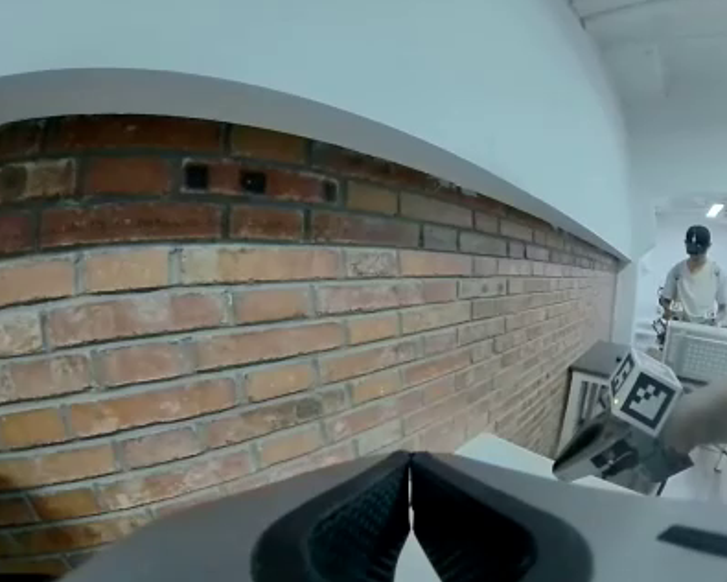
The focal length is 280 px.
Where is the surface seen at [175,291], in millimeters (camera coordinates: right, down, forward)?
(-244, -3, 332)

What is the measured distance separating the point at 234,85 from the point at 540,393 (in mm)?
1361

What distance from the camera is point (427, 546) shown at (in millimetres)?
80

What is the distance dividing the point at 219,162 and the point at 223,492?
1.596 ft

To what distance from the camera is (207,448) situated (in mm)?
347

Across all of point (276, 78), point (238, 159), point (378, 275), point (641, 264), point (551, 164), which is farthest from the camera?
point (641, 264)

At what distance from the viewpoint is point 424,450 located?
1.972 feet

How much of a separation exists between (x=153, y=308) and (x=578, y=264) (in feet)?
5.434

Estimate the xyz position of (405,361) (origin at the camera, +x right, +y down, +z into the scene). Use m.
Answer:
(0.086, 0.147, 0.554)

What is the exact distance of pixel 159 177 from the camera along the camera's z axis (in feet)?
1.019

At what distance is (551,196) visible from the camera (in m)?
0.618

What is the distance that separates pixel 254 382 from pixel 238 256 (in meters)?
0.182

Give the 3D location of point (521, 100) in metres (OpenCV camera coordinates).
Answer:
(0.345, -0.449, 0.516)

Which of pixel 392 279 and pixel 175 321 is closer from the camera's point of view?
pixel 175 321

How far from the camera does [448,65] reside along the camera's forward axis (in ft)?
1.235

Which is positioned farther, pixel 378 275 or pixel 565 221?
pixel 565 221

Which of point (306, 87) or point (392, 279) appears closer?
point (306, 87)

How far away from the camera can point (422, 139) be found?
0.357 metres

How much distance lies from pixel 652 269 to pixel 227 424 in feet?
14.399

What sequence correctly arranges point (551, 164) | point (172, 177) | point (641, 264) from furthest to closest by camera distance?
point (641, 264), point (551, 164), point (172, 177)

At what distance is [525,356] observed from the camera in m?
0.887

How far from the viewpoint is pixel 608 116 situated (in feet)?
3.913

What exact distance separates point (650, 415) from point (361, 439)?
1.552ft
